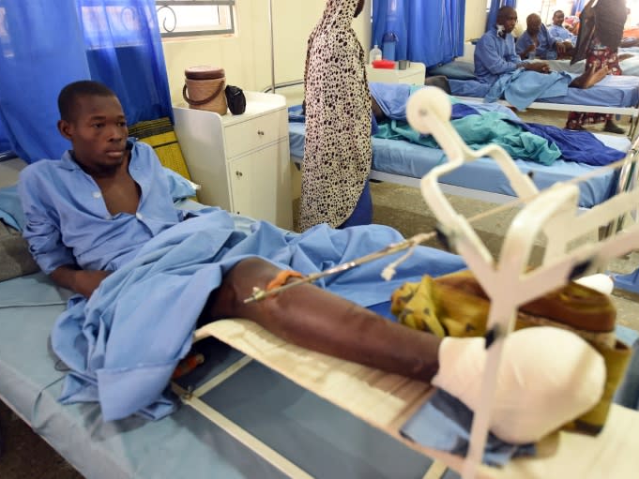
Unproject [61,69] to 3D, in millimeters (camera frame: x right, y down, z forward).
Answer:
(-1010, -665, 1826)

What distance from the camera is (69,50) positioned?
1.82 meters

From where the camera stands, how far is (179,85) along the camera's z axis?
2.63m

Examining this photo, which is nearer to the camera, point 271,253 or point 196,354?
point 196,354

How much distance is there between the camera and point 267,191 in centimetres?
262

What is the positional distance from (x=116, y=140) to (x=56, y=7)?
0.72 m

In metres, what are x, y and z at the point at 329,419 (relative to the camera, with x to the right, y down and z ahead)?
(0.02, 0.41, 1.05)

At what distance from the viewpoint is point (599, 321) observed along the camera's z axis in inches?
24.4

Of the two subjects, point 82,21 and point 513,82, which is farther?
point 513,82

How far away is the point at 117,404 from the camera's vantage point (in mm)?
971

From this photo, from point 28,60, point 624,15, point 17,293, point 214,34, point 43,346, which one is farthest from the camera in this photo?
point 624,15

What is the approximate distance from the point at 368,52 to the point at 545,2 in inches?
209

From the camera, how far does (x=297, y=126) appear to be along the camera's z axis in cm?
288

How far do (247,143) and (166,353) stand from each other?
1582 mm

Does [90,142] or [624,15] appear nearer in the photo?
[90,142]

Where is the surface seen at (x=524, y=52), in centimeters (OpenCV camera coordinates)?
(234, -212, 534)

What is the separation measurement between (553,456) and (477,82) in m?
4.30

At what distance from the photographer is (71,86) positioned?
58.7 inches

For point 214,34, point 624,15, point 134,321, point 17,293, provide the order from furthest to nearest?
point 624,15 → point 214,34 → point 17,293 → point 134,321

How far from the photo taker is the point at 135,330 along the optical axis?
1.03m

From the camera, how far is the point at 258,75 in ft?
10.1

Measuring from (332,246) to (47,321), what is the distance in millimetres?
861

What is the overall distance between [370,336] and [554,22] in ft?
22.9
